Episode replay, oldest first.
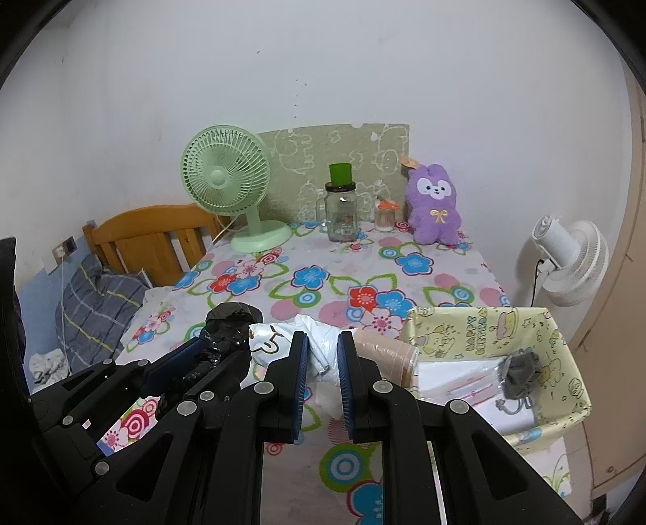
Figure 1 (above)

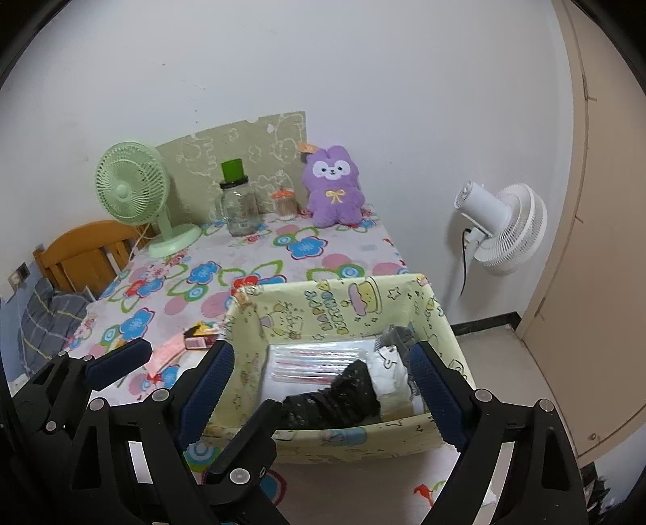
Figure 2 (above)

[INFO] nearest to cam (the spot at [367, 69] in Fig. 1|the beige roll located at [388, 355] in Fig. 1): beige roll located at [388, 355] in Fig. 1
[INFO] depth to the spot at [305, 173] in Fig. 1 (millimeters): 657
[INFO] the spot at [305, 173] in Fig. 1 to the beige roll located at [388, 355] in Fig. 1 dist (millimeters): 638
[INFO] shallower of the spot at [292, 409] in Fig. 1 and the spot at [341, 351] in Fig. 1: spot at [292, 409] in Fig. 1
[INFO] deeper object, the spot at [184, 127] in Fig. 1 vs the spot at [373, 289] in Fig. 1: spot at [184, 127] in Fig. 1
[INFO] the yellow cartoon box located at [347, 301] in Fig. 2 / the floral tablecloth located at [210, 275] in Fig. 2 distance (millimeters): 322
